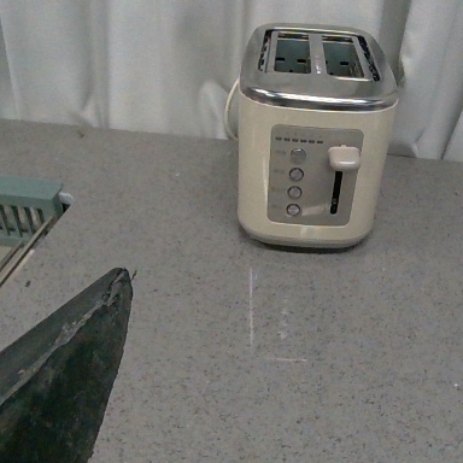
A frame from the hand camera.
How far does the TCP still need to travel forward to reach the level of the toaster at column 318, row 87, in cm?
34.6

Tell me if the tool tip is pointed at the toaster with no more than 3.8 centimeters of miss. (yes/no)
No

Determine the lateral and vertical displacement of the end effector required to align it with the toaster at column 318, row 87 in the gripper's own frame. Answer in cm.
2.4 right, 6.4 down

